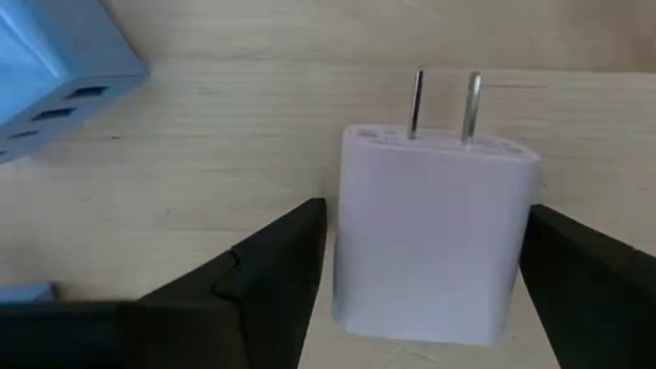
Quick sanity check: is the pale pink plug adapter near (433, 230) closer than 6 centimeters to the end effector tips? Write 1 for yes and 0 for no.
1
